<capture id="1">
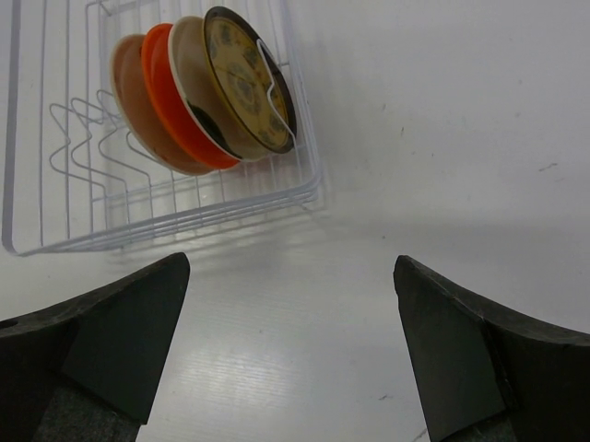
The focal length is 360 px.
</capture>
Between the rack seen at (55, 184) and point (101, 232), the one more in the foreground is point (101, 232).
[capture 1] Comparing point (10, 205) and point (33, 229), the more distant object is point (33, 229).
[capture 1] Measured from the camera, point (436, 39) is 416 millimeters away.
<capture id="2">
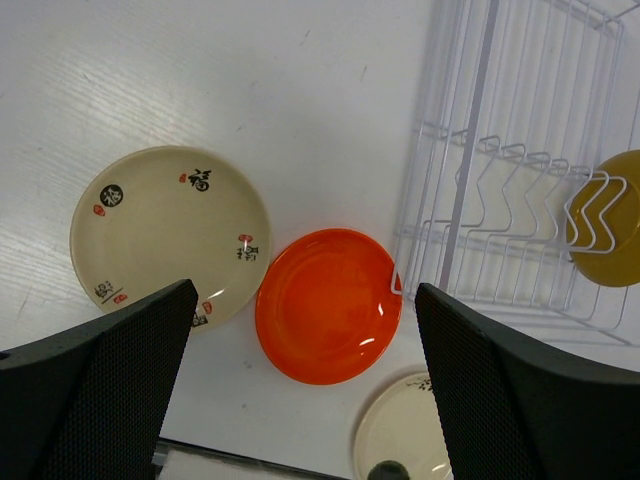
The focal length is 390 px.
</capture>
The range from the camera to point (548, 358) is 77 millimeters.
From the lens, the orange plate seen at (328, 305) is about 374 millimeters away.
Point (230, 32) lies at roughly 321 millimeters from the camera.
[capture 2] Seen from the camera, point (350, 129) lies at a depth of 368 millimeters.
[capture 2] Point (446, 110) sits 406 millimeters from the camera.
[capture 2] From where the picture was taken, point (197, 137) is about 321 millimeters away.
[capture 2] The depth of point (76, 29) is 283 millimeters.
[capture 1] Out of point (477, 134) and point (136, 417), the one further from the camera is point (477, 134).
